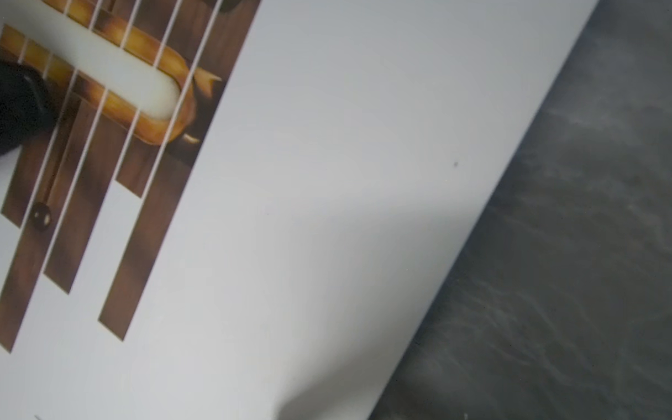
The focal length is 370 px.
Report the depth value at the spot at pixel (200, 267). 10.4 cm.
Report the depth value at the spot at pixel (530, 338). 9.4 cm.
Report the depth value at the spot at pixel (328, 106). 9.1 cm.
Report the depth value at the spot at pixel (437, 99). 8.2 cm.
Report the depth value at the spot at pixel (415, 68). 8.3 cm.
